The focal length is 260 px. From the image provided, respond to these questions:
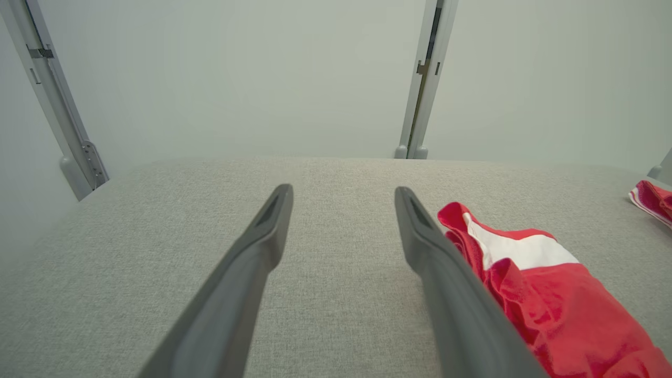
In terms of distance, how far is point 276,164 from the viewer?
419 millimetres

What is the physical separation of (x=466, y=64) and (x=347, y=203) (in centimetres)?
65.5

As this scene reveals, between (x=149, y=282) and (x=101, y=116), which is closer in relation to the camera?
(x=149, y=282)

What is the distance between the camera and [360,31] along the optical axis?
0.67 meters

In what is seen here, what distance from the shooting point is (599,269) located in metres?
0.26

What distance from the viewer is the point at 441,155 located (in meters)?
0.88

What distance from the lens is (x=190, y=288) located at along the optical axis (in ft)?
0.72

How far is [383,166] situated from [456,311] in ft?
1.25

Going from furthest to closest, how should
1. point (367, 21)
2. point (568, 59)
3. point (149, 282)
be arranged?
point (568, 59)
point (367, 21)
point (149, 282)

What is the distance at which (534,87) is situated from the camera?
2.530ft

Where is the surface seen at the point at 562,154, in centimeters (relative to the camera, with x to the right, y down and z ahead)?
(81.9, -9.5, 89.8)

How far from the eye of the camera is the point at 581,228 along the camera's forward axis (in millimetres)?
312

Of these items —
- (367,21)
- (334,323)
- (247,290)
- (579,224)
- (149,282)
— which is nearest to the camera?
(247,290)

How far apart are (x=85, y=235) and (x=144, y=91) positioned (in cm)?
59.0

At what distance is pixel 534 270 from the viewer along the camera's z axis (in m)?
0.18

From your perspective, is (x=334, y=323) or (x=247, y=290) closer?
(x=247, y=290)

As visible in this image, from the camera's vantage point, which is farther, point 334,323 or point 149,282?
point 149,282

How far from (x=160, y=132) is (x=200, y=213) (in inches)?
24.57

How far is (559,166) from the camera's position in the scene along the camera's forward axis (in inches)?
19.22

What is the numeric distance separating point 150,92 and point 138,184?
1.599 ft

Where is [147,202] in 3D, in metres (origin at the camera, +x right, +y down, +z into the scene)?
(-0.241, 0.028, 0.321)

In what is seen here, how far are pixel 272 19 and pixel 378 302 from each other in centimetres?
69.6

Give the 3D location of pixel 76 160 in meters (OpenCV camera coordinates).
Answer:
(-0.767, -0.059, 0.718)
